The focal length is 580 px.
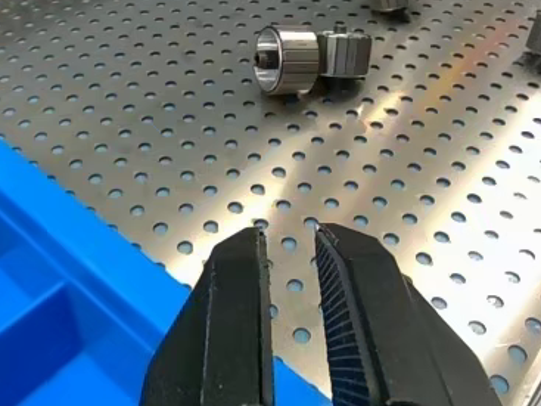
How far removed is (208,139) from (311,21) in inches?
5.20

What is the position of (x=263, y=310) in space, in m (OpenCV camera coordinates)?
(-0.001, 0.014, 0.078)

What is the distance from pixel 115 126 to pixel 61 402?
145 mm

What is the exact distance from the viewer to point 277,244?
0.23 meters

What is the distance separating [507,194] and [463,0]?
18.8 cm

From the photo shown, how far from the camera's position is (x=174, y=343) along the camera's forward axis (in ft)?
0.24

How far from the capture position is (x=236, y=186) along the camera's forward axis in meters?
0.26

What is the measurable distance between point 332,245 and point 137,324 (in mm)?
69

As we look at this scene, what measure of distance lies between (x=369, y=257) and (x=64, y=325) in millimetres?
119

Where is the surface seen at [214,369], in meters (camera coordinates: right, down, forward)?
(-0.007, 0.019, 0.069)

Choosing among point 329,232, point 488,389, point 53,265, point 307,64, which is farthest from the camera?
point 307,64

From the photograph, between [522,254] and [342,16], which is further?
[342,16]

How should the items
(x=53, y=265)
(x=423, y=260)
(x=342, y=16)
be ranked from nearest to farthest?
(x=53, y=265) < (x=423, y=260) < (x=342, y=16)

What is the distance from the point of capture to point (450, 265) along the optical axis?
0.23 m

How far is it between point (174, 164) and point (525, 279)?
152 mm

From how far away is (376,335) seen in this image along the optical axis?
0.238ft

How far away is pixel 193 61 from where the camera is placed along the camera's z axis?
1.070ft

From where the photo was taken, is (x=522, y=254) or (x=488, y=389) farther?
(x=522, y=254)

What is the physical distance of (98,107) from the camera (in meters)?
0.29

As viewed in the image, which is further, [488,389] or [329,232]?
[329,232]

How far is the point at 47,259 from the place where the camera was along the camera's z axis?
16.9cm

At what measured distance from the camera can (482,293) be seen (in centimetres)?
22.1

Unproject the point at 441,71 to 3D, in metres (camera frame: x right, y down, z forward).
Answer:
(0.096, -0.074, 0.328)
